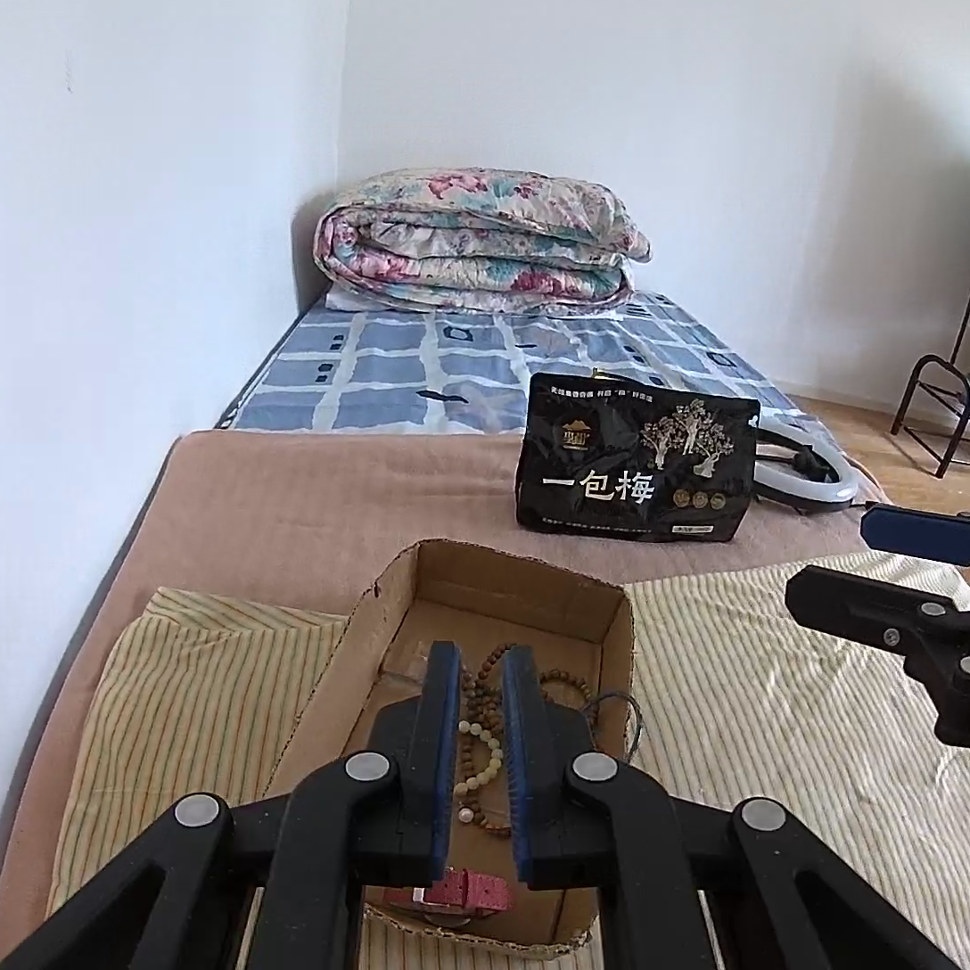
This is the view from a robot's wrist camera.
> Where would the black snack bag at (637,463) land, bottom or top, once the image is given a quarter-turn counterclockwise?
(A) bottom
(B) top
B
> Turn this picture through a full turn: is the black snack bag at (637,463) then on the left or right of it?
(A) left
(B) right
B
